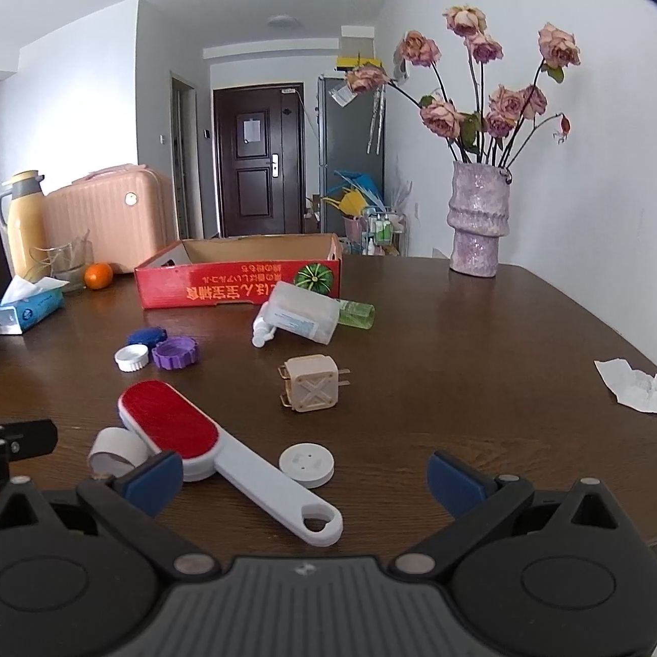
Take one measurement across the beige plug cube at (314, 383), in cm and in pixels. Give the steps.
Actual span: about 4.9 cm
Opposite edges: (313, 355), (316, 409)
Span in pixels = sqrt((316 - 313)^2 + (409 - 355)^2) = 54 px
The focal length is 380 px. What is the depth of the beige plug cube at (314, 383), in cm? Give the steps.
Distance from the camera = focal length * actual span / span in pixels = 380 * 4.9 / 54 = 34.5 cm
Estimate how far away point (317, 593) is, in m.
0.049
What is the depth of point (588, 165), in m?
0.509
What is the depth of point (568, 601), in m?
0.039
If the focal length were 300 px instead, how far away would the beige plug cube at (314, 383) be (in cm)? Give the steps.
Distance from the camera = focal length * actual span / span in pixels = 300 * 4.9 / 54 = 27.2 cm
